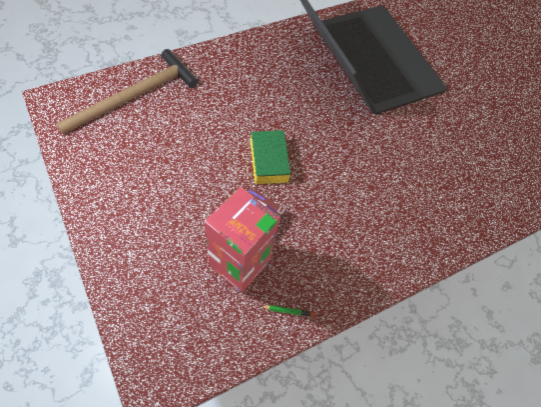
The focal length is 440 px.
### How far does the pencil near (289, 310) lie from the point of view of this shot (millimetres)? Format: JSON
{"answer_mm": 780}

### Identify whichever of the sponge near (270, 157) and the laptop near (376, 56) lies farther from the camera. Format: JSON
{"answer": "laptop"}

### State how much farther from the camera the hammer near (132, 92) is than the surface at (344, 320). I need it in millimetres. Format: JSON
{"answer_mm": 167}

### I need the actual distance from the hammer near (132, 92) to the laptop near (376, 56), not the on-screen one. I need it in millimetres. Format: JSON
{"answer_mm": 583}

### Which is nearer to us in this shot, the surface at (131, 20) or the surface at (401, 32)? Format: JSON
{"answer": "surface at (401, 32)"}

